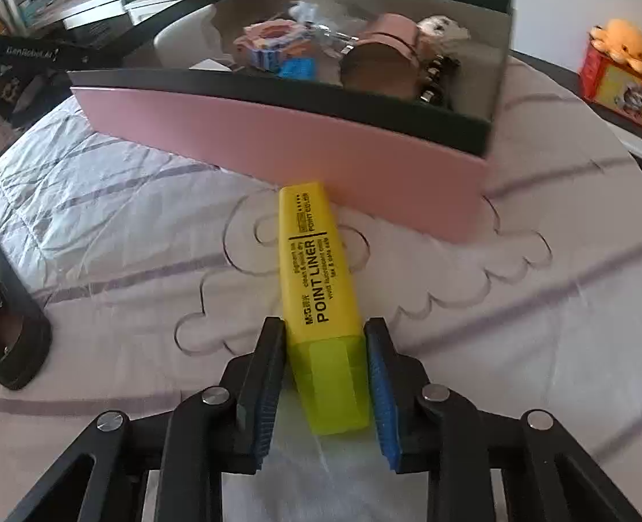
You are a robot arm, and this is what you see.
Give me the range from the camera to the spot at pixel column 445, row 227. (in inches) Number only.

5.3

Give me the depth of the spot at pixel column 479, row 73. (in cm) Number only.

21.4

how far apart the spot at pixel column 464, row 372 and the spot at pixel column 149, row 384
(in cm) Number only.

11.4

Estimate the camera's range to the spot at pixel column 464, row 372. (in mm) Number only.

109

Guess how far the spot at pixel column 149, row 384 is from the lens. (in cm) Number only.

11.7

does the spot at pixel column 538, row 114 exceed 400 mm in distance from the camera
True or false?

False.

